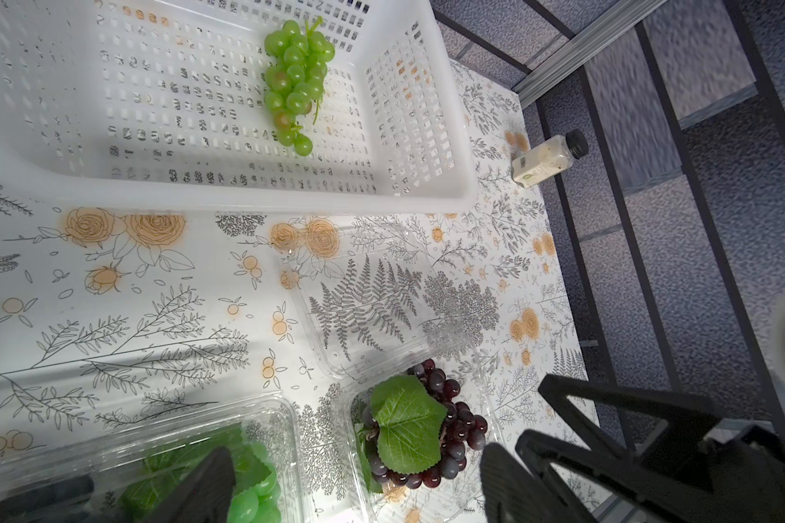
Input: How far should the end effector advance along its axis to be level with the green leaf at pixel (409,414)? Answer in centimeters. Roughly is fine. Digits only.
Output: 13
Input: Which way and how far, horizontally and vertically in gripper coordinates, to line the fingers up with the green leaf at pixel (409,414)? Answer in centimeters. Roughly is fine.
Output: right 5, down 13
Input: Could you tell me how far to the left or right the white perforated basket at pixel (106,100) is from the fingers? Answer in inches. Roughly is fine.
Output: left 8
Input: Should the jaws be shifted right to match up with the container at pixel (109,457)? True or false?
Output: False.
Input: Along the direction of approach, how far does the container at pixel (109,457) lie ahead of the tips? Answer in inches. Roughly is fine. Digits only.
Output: 3
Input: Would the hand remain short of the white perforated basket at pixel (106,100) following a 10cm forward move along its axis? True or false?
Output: True.
